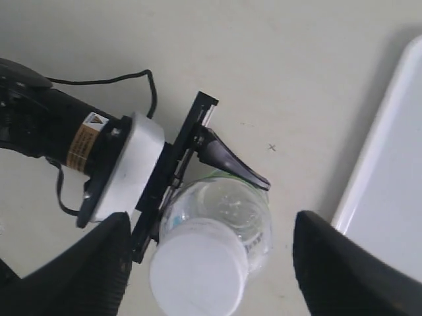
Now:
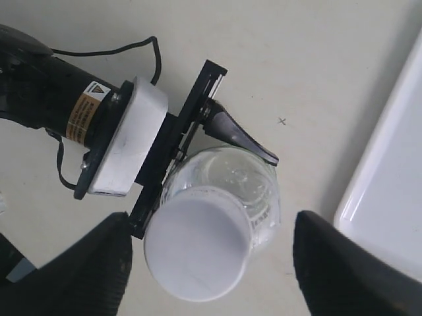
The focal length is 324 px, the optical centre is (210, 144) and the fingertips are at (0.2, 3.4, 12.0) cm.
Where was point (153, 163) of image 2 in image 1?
[152, 190]
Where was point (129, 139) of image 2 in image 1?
[129, 170]
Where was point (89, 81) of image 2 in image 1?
[88, 112]
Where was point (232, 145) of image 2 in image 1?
[225, 171]
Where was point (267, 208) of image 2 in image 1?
[260, 234]
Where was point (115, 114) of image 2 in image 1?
[115, 147]
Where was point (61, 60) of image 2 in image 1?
[60, 92]
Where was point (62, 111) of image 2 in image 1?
[63, 141]
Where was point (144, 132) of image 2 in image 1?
[143, 164]
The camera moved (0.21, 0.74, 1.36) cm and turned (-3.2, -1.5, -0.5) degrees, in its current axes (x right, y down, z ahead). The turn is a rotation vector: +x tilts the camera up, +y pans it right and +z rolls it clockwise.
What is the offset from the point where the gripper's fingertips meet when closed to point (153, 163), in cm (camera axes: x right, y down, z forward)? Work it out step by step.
In image 1: (152, 190)
Lens distortion: small
Without the rotation = (152, 190) rotated by (3.2, 1.5, 0.5) degrees = (161, 171)
Disparity in x = 161 - 153 = 8 px, too small to triangulate
Estimated depth ≈ 25.1 cm
Right of the camera = (x - centre x) * depth / focal length = (153 - 210) * 25.1 / 324 = -4.4 cm
Down from the camera = (y - centre y) * depth / focal length = (163 - 144) * 25.1 / 324 = 1.5 cm
Offset = (right, down, depth) - fingertips = (-4.4, 1.5, 25.1) - (0.2, 3.4, 12.0) = (-4.6, -1.9, 13.1) cm
If I closed now, would that point be between the fingertips? no
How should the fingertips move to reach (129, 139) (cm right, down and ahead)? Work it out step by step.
In image 1: (129, 170)
Lens distortion: small
Without the rotation = (129, 170) rotated by (3.2, 1.5, 0.5) degrees = (138, 151)
Disparity in y = 151 - 139 = 12 px
Pixels from centre = 151 - 144 = 7 px
Depth = (focal length * move down - pixels from centre * move ahead) / disparity = (324 * 0.74 - 7 * 1.36) / 12 = (239.76 - 9.52) / 12 = 230.24 / 12 = 19.2 cm
Right of the camera = (x - centre x) * depth / focal length = (129 - 210) * 19.2 / 324 = -4.8 cm
Down from the camera = (y - centre y) * depth / focal length = (139 - 144) * 19.2 / 324 = -0.3 cm
Offset = (right, down, depth) - fingertips = (-4.8, -0.3, 19.2) - (0.2, 3.4, 12.0) = (-5.0, -3.7, 7.2) cm
If I closed now, would that point be between the fingertips? no
